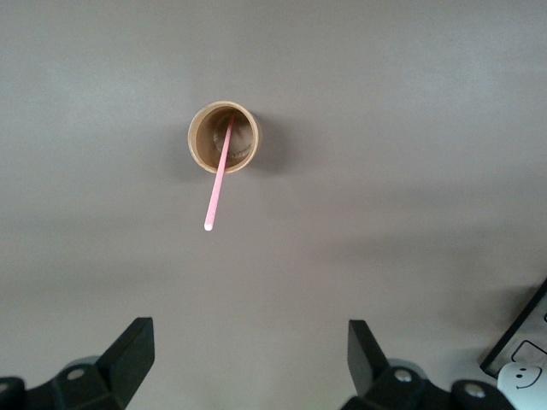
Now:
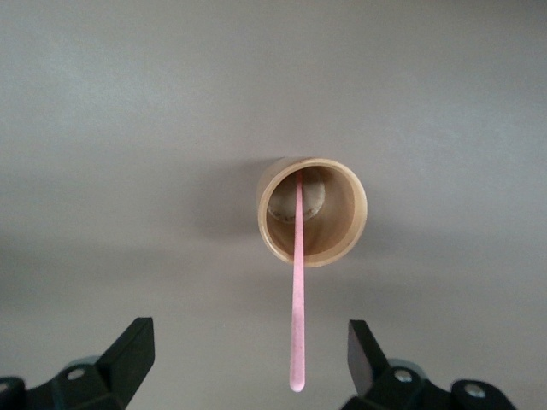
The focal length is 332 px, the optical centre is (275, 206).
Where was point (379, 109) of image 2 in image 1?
[285, 58]
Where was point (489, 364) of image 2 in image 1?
[426, 238]
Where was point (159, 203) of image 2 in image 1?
[146, 164]
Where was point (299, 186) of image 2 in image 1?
[229, 127]
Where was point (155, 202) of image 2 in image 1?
[144, 163]
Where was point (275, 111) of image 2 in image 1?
[209, 79]
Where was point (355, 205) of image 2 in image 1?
[252, 127]
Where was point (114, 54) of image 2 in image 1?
[91, 66]
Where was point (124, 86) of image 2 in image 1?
[103, 87]
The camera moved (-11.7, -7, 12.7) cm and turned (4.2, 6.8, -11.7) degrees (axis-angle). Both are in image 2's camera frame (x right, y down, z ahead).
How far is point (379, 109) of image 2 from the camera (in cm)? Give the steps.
Match in image 1: (285, 58)
Lens distortion: small
Corrected for the turn = (285, 58) rotated by (-4.2, -6.8, 11.7) degrees = (273, 87)
Parallax in x = 273 − 379 = -106 px
Pixels from centre = 273 − 275 = -2 px
Depth = (focal length × move right − pixels from centre × move ahead) / parallax = (332 × (-11.7) − (-2) × 12.7) / (-106) = (-3884.4 − (-25.4)) / (-106) = -3859 / (-106) = 36.4 cm
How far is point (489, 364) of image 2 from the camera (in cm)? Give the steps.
Match in image 1: (426, 238)
Lens distortion: small
Corrected for the turn = (426, 238) rotated by (-4.2, -6.8, 11.7) degrees = (371, 286)
Parallax in x = 371 − 489 = -118 px
Pixels from centre = 371 − 275 = 96 px
Depth = (focal length × move right − pixels from centre × move ahead) / parallax = (332 × (-11.7) − 96 × 12.7) / (-118) = (-3884.4 − 1219.2) / (-118) = -5103.6 / (-118) = 43.3 cm
